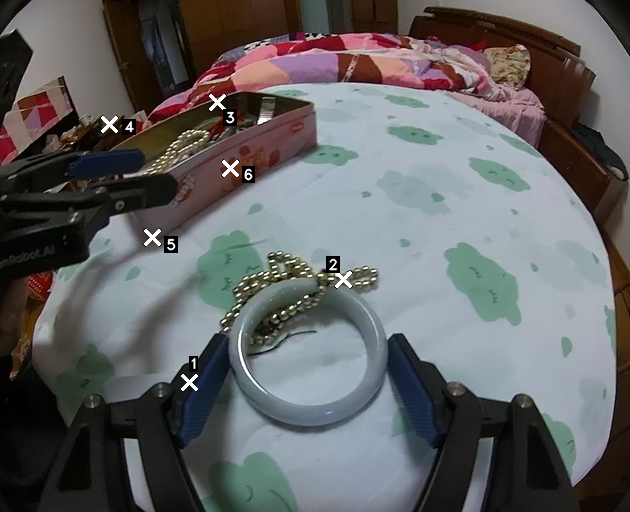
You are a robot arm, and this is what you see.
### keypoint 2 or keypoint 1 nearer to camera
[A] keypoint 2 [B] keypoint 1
[B]

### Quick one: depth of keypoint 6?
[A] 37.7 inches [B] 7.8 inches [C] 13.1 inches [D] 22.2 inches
[B]

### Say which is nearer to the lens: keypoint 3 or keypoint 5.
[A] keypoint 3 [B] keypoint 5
[B]

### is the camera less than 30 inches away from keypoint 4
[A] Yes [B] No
[B]

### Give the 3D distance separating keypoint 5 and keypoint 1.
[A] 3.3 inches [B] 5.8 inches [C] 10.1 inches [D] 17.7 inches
[B]

